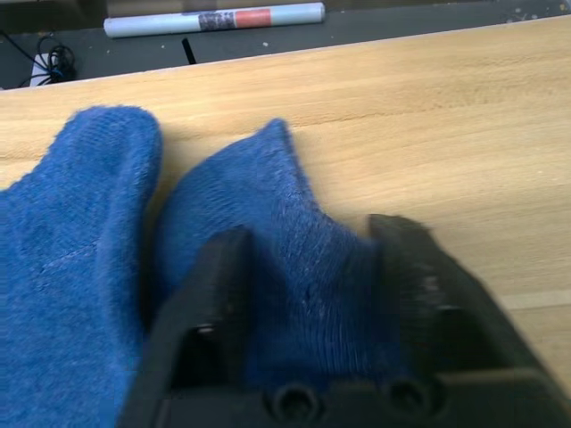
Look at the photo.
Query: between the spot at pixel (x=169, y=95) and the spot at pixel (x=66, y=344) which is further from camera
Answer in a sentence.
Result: The spot at pixel (x=169, y=95) is farther.
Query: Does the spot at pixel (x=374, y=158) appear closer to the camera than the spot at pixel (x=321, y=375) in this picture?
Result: no
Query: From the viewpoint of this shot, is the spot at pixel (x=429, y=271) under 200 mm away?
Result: yes
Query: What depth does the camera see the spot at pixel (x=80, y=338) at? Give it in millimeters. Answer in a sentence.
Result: It's about 97 mm away.
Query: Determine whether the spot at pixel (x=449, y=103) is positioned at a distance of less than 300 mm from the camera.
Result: yes
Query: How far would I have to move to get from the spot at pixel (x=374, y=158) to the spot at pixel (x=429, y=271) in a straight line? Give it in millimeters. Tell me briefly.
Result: Around 58 mm.
